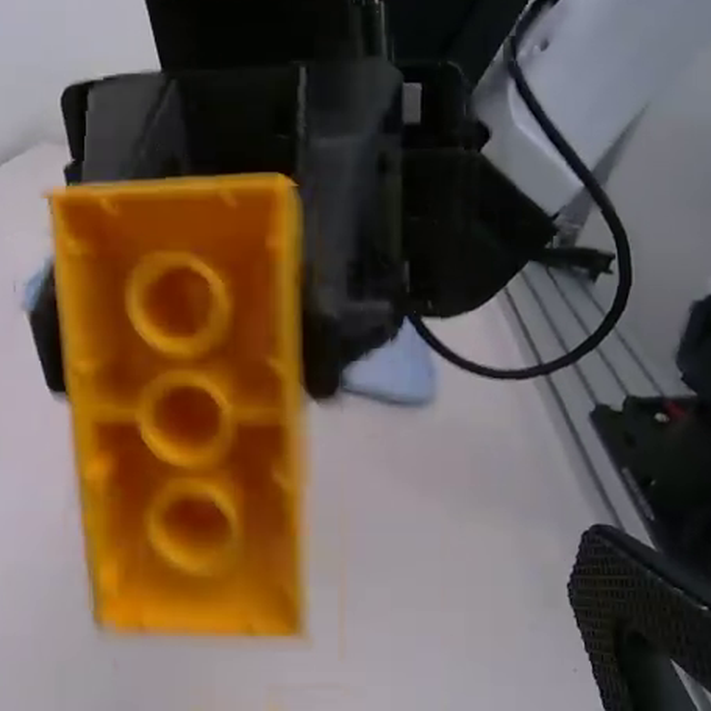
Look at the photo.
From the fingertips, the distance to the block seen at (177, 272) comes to 4.8 cm.
